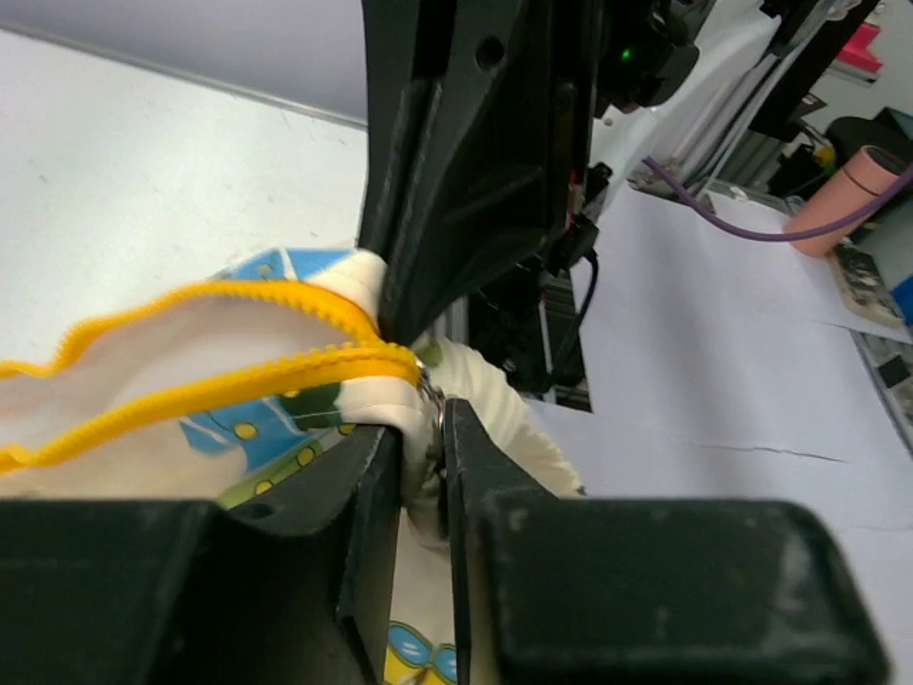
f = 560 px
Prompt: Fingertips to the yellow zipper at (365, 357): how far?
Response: 0.032 m

